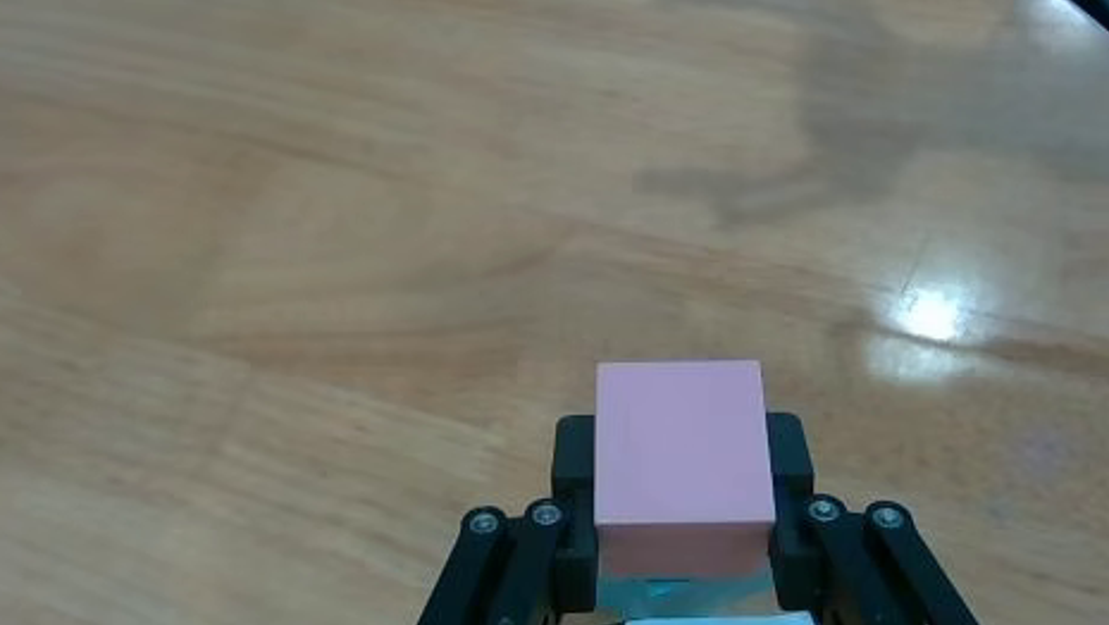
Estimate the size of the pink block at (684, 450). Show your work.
True size ≈ 3.7 cm
Edge pixels: (684, 361), (684, 576)
Size in the image = 576 − 361 = 215 px
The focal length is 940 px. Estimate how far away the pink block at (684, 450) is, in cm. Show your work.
Depth = focal length × true size ÷ size in the image = 940 × 3.7 ÷ 215 = 16.2 cm
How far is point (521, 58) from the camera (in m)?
0.351
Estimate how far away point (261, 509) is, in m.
0.251
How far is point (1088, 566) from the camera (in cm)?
23.5
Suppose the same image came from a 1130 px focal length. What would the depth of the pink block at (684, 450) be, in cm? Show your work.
Depth = focal length × true size ÷ size in the image = 1130 × 3.7 ÷ 215 = 19.4 cm
